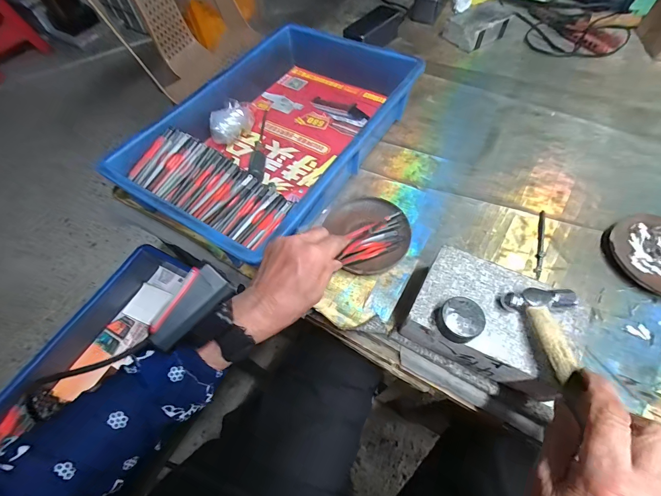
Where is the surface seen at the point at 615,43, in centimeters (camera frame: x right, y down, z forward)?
(55.2, -39.5, 58.9)

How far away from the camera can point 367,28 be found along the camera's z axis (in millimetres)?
597

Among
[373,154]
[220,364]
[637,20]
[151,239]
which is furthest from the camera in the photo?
[151,239]

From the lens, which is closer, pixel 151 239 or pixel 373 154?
pixel 373 154

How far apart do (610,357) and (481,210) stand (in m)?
0.215

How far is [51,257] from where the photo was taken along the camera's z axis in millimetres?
948

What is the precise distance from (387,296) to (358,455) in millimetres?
588

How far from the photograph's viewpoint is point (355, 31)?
0.597 meters

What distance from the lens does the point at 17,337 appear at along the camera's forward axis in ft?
3.099

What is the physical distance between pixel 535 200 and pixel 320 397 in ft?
1.273

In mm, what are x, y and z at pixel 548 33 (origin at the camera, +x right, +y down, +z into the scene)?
(445, -437, 622)

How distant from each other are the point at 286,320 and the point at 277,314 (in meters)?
0.011

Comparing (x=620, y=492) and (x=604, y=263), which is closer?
(x=620, y=492)

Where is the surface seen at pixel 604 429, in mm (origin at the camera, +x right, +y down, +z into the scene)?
(168, 112, 187)

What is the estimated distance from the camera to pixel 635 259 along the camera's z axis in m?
0.372

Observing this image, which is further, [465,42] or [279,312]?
[465,42]

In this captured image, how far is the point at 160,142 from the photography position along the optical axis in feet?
1.411

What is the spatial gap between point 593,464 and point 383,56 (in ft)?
1.787

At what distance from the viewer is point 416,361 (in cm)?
33.1

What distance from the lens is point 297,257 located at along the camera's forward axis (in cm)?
27.0

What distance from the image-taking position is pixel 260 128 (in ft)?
1.736

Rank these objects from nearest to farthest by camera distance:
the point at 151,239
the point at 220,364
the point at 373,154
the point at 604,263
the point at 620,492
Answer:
the point at 620,492 < the point at 220,364 < the point at 604,263 < the point at 373,154 < the point at 151,239

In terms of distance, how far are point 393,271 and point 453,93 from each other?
0.391 metres
